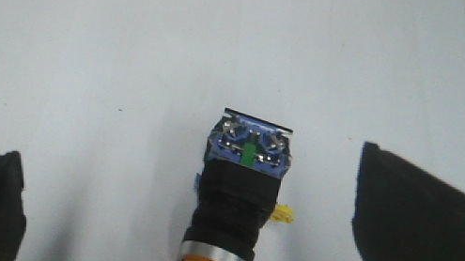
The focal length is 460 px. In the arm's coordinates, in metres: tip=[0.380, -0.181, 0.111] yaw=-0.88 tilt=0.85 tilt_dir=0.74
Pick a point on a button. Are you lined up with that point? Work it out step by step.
Button: pixel (235, 223)
Going straight down, the gripper lands at: (188, 250)
Gap right in the image ≈ 0.018 m
Gap up in the image ≈ 0.010 m
Image right, in the arm's axes = (cos(yaw), sin(yaw)) = (cos(-0.88), sin(-0.88)) = (0.637, -0.771)
Image up, in the arm's axes = (-sin(yaw), cos(yaw)) = (0.771, 0.637)
Move = gap right × image right + gap up × image up = 0.018 × (0.637, -0.771) + 0.010 × (0.771, 0.637) = (0.019, -0.008) m
Goal = tip + move = (0.380, -0.181) + (0.019, -0.008) = (0.399, -0.189) m
Distance to move = √(0.019² + (-0.008)²) = 0.021 m
Lined up (within 0.02 m)? 0.021 ≥ 0.02, so no
